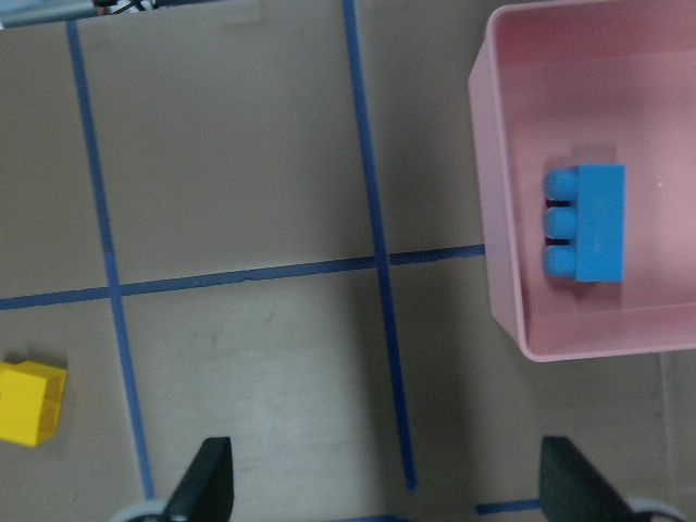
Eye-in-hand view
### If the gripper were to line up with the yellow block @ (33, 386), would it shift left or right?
left

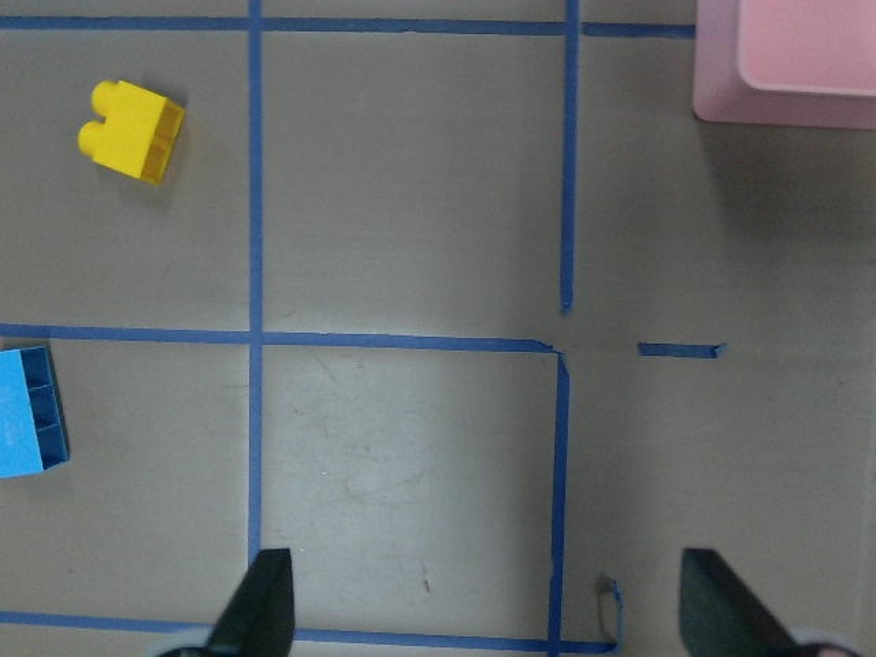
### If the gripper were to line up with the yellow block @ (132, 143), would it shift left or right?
left

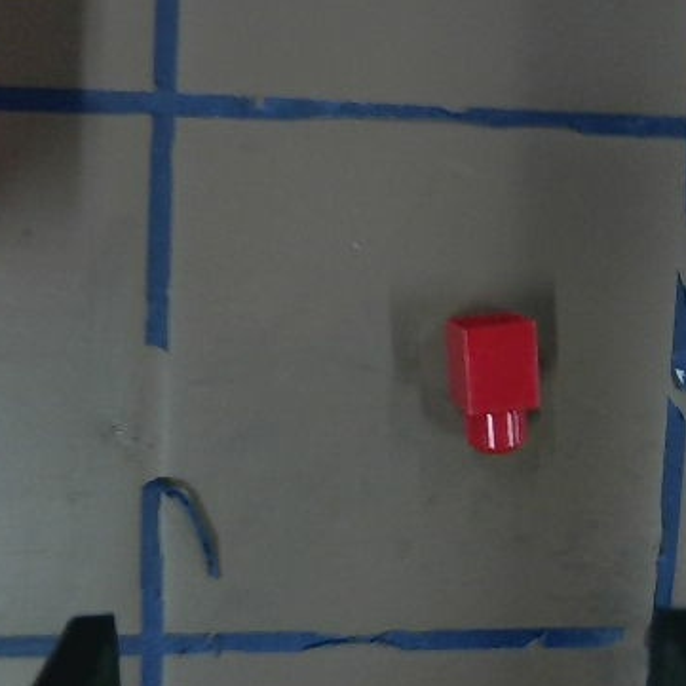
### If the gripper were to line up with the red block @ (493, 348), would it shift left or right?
right

